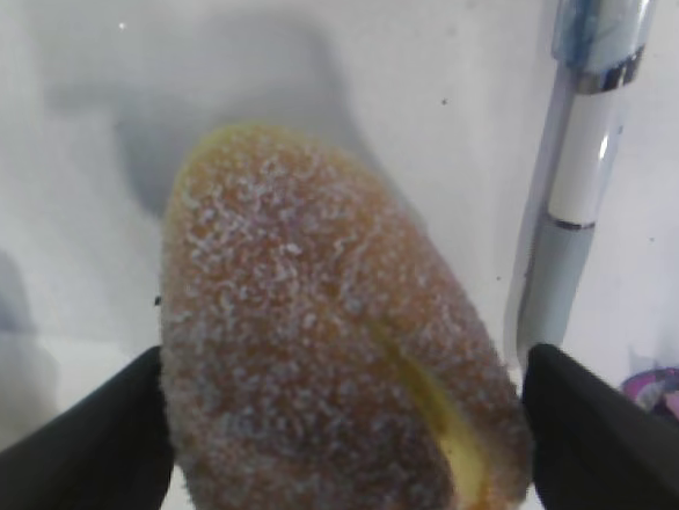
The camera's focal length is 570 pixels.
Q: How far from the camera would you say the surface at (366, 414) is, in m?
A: Looks like 0.085 m.
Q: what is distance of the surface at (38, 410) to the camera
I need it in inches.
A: That's 5.6 in.
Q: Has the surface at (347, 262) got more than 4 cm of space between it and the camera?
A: yes
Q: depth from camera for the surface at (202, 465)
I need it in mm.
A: Approximately 87 mm.
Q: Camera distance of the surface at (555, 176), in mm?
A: I'd estimate 137 mm.
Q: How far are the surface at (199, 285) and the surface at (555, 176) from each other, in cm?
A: Best guess: 9.2 cm.
